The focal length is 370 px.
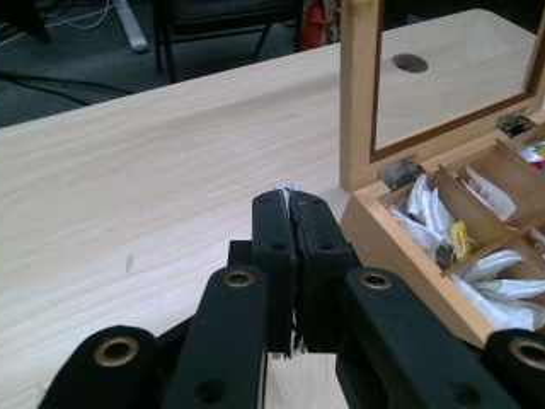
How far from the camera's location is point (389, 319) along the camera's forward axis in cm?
6.4

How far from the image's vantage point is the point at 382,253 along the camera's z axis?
26.7 cm

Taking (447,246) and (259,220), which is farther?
(447,246)

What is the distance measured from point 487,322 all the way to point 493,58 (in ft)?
0.698

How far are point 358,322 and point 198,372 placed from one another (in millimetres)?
32

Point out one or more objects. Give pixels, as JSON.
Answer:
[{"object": "bag", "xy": [285, 186]}]

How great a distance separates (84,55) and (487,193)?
1780mm

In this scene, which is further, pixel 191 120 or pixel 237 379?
pixel 191 120

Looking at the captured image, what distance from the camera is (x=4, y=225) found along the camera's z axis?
0.317m

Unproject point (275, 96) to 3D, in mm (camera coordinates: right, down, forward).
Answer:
(2, -134, 459)

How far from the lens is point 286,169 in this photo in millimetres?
384

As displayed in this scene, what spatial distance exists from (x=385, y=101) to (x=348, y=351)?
0.217 metres

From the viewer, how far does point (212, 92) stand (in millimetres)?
455

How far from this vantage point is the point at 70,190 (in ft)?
1.137

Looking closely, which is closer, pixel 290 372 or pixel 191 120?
pixel 290 372

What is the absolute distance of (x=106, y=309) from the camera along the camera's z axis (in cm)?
28.0

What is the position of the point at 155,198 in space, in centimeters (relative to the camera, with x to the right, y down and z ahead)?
(-11.2, -0.6, 34.8)

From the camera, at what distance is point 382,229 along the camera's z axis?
258 mm
